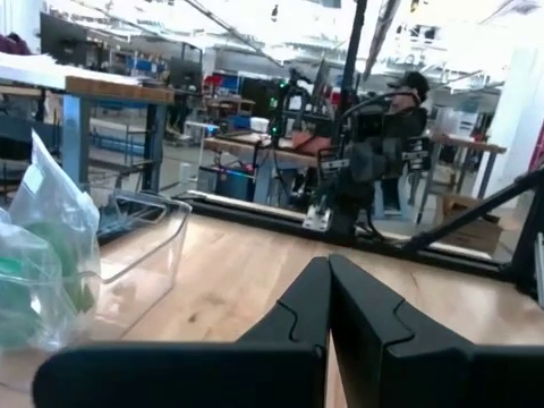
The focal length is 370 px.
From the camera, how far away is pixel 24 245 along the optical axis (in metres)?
0.283

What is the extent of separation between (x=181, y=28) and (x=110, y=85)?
4216mm

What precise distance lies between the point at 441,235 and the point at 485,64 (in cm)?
511.7

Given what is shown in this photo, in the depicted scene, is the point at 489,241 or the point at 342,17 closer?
the point at 489,241

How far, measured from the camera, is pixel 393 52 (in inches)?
196.35

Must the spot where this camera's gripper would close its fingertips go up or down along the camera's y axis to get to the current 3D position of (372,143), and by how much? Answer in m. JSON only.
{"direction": "up", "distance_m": 0.122}

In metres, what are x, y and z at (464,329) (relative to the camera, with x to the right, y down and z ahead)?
(0.280, 0.183, 0.515)

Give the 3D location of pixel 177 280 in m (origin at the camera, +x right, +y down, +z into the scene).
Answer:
(-0.138, 0.112, 0.546)

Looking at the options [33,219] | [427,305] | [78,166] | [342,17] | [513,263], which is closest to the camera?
[33,219]

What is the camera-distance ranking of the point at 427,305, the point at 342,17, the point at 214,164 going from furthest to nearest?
1. the point at 342,17
2. the point at 214,164
3. the point at 427,305

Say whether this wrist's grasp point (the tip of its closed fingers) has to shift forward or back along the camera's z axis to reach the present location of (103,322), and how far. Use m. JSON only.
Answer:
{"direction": "forward", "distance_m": 0.320}

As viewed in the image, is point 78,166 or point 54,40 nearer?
point 78,166

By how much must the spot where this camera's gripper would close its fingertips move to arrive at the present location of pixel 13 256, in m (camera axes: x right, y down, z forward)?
(-0.210, 0.019, 0.175)

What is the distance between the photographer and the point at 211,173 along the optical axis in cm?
278.0

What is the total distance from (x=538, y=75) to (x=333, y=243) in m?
4.810

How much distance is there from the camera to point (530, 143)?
169.34 inches

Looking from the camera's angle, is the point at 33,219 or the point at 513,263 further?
the point at 513,263

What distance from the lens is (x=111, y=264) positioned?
0.563m

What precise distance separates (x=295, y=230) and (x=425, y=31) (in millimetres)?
5110

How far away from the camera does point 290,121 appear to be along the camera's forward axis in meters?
2.684

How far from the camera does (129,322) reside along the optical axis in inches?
17.10

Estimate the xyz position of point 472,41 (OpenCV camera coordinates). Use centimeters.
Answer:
(266.5, -216.8, 471.4)

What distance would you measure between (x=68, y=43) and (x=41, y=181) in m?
4.255

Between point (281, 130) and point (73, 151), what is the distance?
1451 mm

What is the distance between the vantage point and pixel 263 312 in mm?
494

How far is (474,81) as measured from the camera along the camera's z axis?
4.876 m

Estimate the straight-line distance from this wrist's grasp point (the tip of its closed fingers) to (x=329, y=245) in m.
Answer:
0.682
